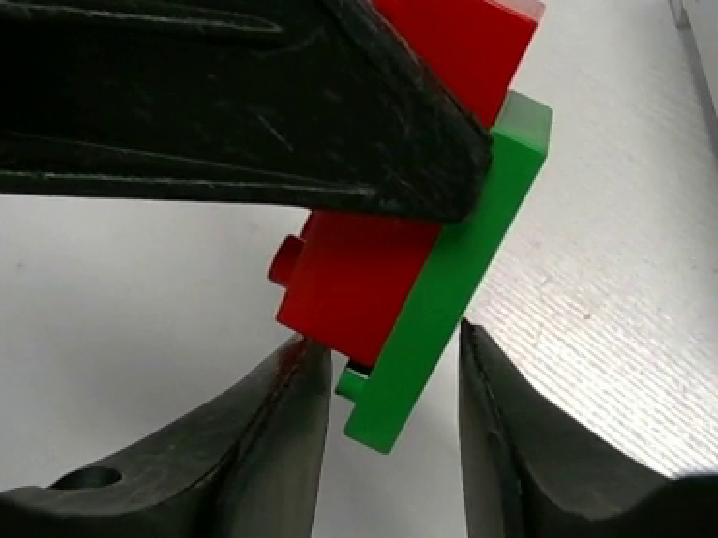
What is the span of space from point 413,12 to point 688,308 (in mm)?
250

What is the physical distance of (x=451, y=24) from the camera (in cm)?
10.7

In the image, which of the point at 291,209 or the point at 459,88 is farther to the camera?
the point at 291,209

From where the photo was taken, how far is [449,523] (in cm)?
30.5

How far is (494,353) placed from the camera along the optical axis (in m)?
0.13

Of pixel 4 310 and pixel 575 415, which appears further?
pixel 4 310

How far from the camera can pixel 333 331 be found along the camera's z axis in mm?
131

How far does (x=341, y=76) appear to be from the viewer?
0.10m

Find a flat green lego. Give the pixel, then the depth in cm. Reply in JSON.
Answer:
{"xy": [453, 269], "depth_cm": 12.1}

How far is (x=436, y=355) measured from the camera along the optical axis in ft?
0.42

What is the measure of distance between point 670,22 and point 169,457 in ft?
1.18

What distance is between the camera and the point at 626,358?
0.31m

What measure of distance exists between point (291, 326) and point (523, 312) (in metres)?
0.21

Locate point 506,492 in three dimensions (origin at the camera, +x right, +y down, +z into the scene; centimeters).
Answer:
(1.4, 2.2, 7.2)

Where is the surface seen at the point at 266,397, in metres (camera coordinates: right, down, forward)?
(-0.012, 0.018, 0.105)

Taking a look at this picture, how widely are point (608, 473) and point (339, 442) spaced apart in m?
0.26

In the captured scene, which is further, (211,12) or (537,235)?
(537,235)

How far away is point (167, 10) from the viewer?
10.3cm
